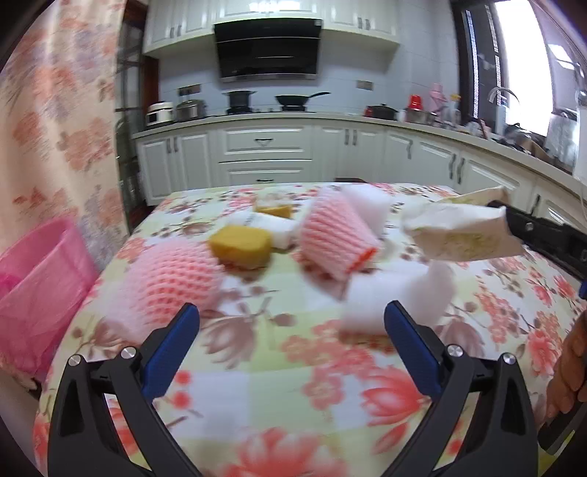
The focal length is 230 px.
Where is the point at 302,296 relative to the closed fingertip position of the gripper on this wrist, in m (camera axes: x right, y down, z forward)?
(0.010, 0.018, 0.085)

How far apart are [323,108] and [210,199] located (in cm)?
194.3

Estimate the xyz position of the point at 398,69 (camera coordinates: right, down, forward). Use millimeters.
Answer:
(967, -1563, 1445)

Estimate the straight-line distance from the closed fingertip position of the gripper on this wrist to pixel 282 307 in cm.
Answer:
7.8

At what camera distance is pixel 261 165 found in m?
1.662

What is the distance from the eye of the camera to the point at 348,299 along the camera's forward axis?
0.563 feet

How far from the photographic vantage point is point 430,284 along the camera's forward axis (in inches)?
6.36

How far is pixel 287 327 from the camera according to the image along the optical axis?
0.185 meters

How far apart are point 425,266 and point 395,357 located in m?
0.143

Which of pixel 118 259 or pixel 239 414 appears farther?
pixel 118 259

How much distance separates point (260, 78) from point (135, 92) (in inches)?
50.14

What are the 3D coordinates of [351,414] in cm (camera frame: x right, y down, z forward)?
(4.0, 11.6, 11.6)

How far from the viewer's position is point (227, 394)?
0.130 m

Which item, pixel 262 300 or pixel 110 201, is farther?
pixel 110 201

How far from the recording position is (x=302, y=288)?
226 millimetres

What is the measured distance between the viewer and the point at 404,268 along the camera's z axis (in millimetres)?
249

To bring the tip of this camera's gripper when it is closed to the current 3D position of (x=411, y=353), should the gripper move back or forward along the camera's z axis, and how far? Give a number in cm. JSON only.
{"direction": "back", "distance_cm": 5.2}

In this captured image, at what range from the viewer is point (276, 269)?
251 millimetres

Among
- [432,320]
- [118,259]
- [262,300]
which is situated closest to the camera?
[432,320]

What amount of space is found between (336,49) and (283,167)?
138.0 cm

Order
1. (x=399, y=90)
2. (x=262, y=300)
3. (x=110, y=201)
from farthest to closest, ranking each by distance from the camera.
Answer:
(x=399, y=90)
(x=110, y=201)
(x=262, y=300)

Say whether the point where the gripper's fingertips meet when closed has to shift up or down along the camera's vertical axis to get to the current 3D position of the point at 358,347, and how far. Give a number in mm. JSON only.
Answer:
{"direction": "down", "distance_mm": 51}

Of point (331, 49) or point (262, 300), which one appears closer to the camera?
point (262, 300)

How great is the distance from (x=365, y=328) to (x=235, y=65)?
2.211 m

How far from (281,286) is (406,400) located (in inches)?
6.30

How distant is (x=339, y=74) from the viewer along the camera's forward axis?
1.717 m

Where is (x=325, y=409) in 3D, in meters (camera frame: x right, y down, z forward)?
(0.022, 0.113, 0.122)
